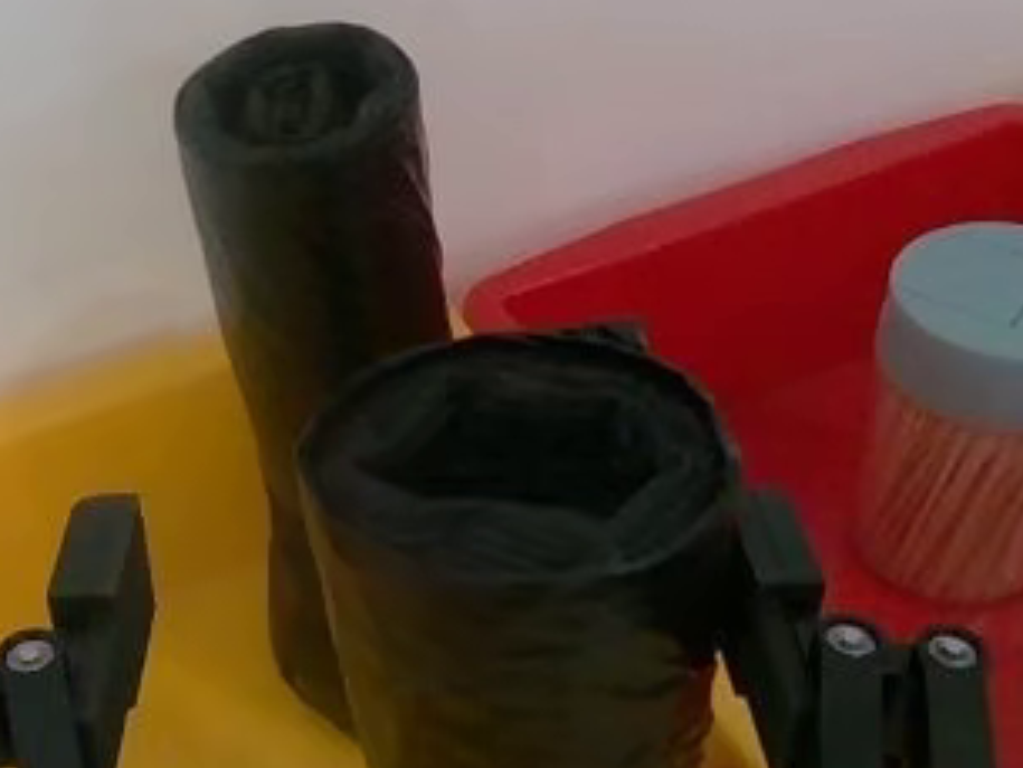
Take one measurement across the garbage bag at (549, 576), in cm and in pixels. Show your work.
Actual size ≈ 5.0 cm
Endpoints: (320, 563), (725, 587)
Size in pixels = √((725 − 320)² + (587 − 563)²) = 406 px
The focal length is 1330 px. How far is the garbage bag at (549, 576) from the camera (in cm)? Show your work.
Depth = focal length × actual size ÷ size in pixels = 1330 × 5.0 ÷ 406 = 16.4 cm
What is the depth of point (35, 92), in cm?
30.2
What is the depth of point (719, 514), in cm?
15.8
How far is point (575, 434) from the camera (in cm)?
17.1
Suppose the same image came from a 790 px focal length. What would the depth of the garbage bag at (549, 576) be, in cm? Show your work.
Depth = focal length × actual size ÷ size in pixels = 790 × 5.0 ÷ 406 = 9.7 cm
